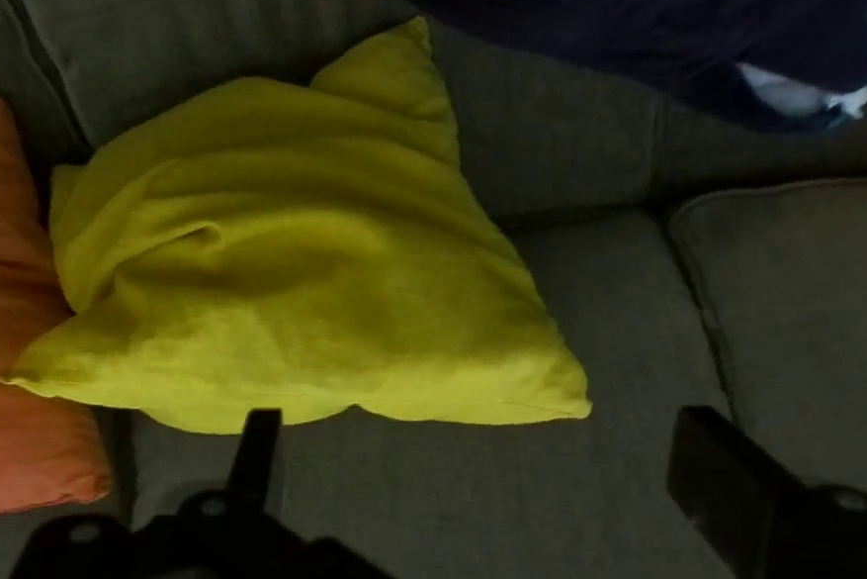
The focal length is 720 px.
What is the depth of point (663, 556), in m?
0.584
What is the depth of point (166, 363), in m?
0.523
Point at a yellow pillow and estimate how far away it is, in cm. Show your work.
Pixel: (294, 275)
Edges: (13, 383), (489, 221)
Span in the image = √((489 - 13)² + (383 - 221)²) = 503 px
Physical span ≈ 38.6 cm
Distance from the camera = focal length × physical span / span in the image = 720 × 38.6 / 503 = 55.3 cm
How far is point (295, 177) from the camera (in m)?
0.551
